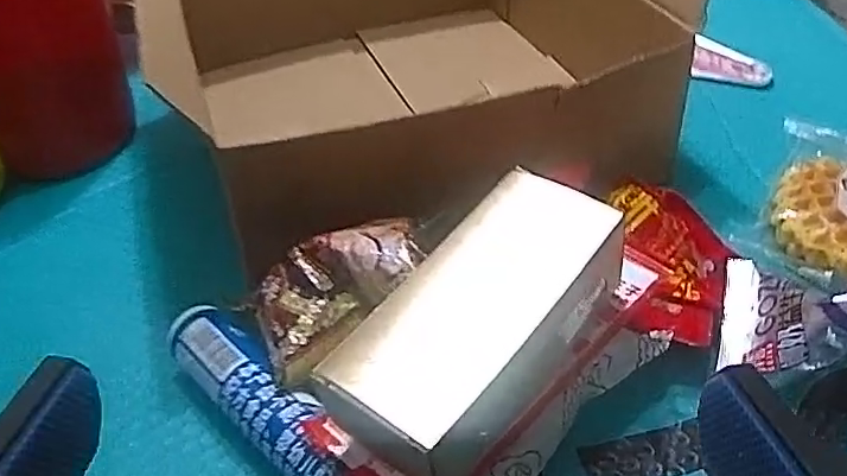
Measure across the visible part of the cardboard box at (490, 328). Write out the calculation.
Actual span ≈ 5.5 cm
Endpoints: (420, 266), (553, 383)
Apparent span = √((553 − 420)² + (383 − 266)²) = 177 px
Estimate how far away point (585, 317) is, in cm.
22.1
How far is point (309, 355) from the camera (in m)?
0.252
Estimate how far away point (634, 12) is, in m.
0.377
